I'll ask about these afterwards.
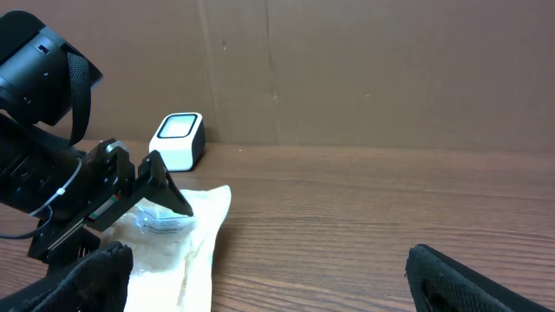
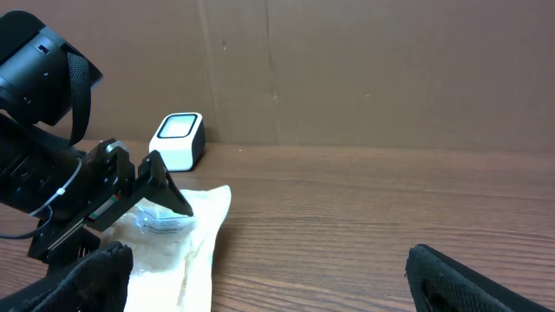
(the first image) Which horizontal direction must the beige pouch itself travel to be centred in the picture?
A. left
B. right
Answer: B.
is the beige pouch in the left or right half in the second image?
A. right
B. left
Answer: B.
